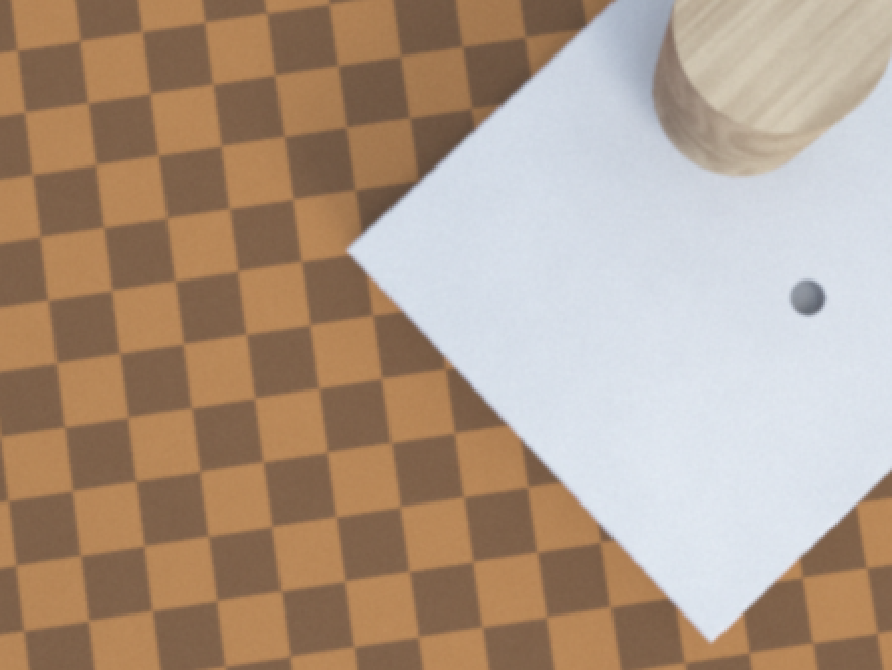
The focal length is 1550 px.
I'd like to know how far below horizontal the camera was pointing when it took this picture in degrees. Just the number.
85
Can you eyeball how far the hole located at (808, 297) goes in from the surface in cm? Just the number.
1.0
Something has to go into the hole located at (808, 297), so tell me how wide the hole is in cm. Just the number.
0.7
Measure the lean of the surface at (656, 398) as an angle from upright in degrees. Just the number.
90
